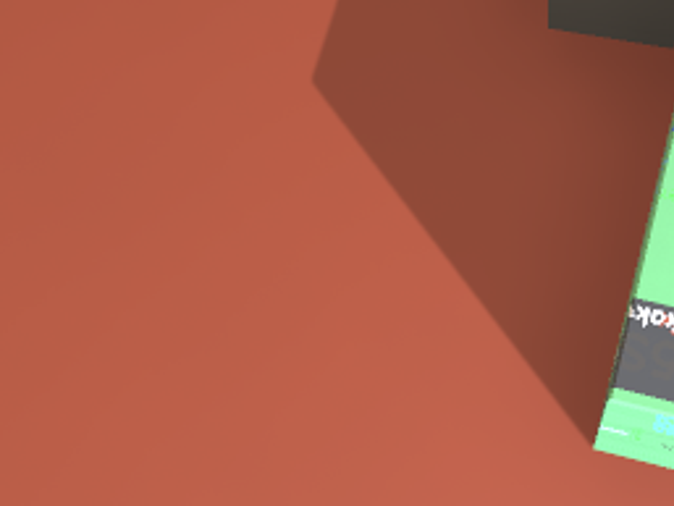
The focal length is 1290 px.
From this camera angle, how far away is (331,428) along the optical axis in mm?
373

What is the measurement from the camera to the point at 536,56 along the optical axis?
40.1cm

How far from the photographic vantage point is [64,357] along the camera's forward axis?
391 mm

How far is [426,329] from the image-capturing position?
378 mm

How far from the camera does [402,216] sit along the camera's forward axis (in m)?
0.390
